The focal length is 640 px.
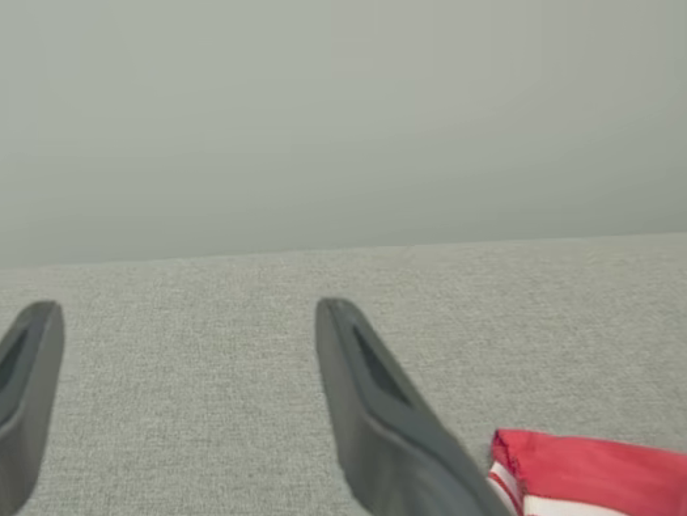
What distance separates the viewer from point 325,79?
0.632m

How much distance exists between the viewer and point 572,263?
462 mm

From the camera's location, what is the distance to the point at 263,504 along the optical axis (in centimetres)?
25.6

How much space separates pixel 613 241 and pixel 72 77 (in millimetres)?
484

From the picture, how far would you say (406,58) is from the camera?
2.077ft

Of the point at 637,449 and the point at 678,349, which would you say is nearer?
the point at 637,449

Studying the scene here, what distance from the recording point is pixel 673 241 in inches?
19.95

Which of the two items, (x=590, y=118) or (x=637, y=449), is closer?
(x=637, y=449)

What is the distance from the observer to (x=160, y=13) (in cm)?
58.2

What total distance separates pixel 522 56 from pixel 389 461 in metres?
0.621

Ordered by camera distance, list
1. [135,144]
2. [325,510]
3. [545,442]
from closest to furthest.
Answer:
[325,510], [545,442], [135,144]

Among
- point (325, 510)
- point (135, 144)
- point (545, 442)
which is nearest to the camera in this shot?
point (325, 510)

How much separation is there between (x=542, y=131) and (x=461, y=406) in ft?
1.422

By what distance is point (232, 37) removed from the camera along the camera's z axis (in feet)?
1.974

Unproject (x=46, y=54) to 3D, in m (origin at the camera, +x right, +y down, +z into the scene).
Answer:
(-0.286, -0.204, 0.582)

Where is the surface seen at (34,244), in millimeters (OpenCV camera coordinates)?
(-350, -18, 679)

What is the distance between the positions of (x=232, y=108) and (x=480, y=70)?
231 mm

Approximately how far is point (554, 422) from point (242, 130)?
1.425 feet

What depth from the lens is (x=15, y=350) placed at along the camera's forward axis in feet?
0.274

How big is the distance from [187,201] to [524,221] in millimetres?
347

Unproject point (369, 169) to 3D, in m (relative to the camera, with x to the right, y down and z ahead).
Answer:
(0.023, -0.090, 0.682)

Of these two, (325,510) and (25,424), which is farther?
(325,510)

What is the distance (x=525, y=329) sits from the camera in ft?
1.232
